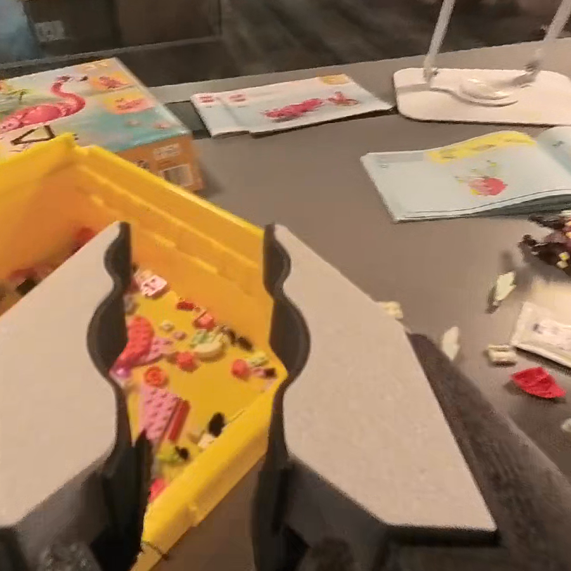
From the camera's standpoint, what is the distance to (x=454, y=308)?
0.438 m

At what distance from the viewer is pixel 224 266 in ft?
1.206

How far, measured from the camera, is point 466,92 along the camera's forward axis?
2.350ft

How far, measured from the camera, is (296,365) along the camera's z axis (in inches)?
4.08

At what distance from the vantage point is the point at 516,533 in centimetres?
6.8

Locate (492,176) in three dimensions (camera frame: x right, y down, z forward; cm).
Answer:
(20.4, -11.1, 56.6)

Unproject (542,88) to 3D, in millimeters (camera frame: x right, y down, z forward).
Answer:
(330, -262, 745)

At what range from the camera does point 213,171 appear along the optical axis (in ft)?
1.882

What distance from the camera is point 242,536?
0.292m

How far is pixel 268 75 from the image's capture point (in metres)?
0.774

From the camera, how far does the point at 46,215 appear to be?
0.430 meters

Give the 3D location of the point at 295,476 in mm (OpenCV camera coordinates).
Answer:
(0, 27, 72)
